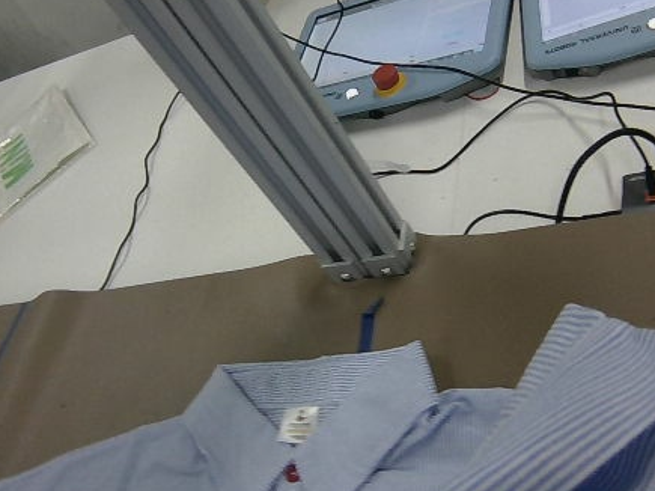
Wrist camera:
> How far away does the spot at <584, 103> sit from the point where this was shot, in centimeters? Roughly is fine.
~65 centimeters.
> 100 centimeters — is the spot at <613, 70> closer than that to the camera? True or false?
True.
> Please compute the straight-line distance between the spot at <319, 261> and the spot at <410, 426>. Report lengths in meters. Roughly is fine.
~0.14 meters.
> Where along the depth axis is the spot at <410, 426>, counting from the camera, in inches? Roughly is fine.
~17 inches.
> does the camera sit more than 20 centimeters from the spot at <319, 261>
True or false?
True.
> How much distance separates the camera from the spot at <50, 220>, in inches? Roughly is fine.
~40 inches.
